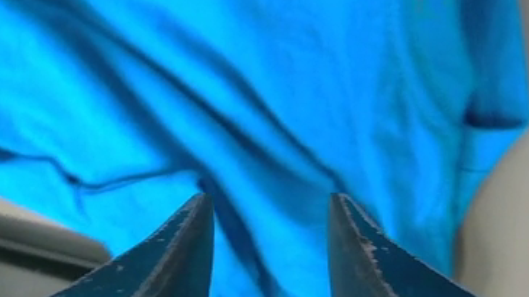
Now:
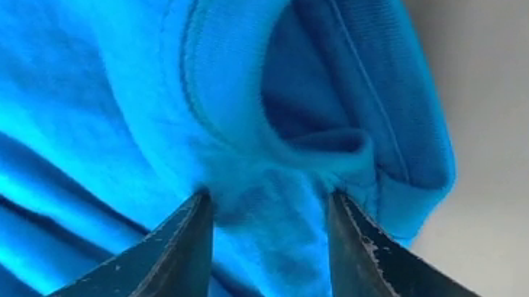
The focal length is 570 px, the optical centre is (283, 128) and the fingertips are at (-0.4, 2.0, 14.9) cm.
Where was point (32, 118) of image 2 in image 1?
[249, 46]
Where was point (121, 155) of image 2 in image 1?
[304, 78]
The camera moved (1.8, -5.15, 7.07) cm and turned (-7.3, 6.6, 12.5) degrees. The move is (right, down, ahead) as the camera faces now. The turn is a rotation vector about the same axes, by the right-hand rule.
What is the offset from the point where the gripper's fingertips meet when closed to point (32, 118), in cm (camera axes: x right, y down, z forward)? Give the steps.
In image 1: (249, 46)
Lens distortion: small
Corrected for the turn = (249, 46) rotated by (7.3, -6.6, -12.5) degrees = (155, -14)
Disparity in y = -14 - 118 = -132 px
Pixels from centre = -14 - 128 = -142 px
Depth = (focal length * move down - pixels from centre * move ahead) / disparity = (570 * (-5.15) - (-142) * 7.07) / (-132) = (-2935.5 - (-1003.94)) / (-132) = -1931.56 / (-132) = 14.6 cm
Right of the camera = (x - centre x) * depth / focal length = (32 - 283) * 14.6 / 570 = -6.4 cm
Down from the camera = (y - centre y) * depth / focal length = (118 - 128) * 14.6 / 570 = -0.3 cm
From the fingertips = (right, down, depth) - fingertips = (-6.4, -0.3, 14.6) - (-0.4, 2.0, 14.9) = (-6.0, -2.3, -0.3) cm
Would closing now pinch that exact spot? no
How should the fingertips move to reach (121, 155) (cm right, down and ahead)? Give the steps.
In image 1: (304, 78)
Lens distortion: small
Corrected for the turn = (304, 78) rotated by (7.3, -6.6, -12.5) degrees = (219, 8)
Disparity in y = 8 - 155 = -147 px
Pixels from centre = 8 - 128 = -120 px
Depth = (focal length * move down - pixels from centre * move ahead) / disparity = (570 * (-5.15) - (-120) * 7.07) / (-147) = (-2935.5 - (-848.4)) / (-147) = -2087.1 / (-147) = 14.2 cm
Right of the camera = (x - centre x) * depth / focal length = (121 - 283) * 14.2 / 570 = -4.0 cm
Down from the camera = (y - centre y) * depth / focal length = (155 - 128) * 14.2 / 570 = 0.7 cm
From the fingertips = (right, down, depth) - fingertips = (-4.0, 0.7, 14.2) - (-0.4, 2.0, 14.9) = (-3.6, -1.3, -0.7) cm
Would closing now pinch that exact spot? maybe
